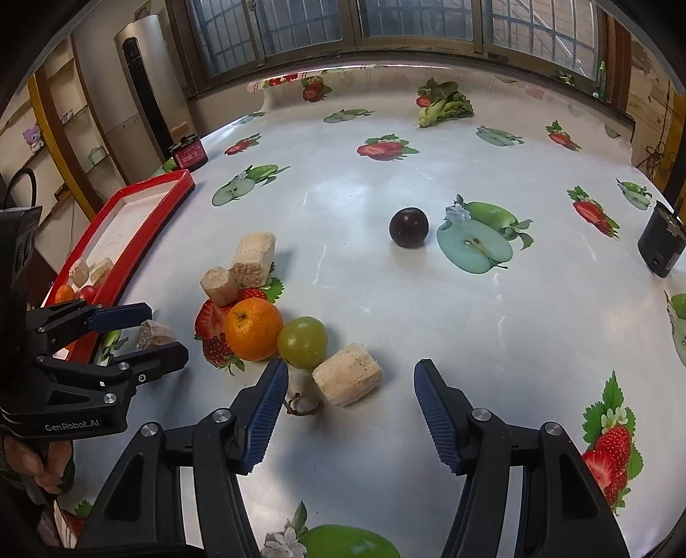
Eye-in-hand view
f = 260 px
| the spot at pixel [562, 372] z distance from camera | 11 centimetres |
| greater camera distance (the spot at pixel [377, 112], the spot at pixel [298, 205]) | The spot at pixel [377, 112] |
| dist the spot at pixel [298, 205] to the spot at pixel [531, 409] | 24 centimetres |
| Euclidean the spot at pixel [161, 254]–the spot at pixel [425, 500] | 31 centimetres |
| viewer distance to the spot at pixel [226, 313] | 17 centimetres |
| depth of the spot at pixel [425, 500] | 9 centimetres |
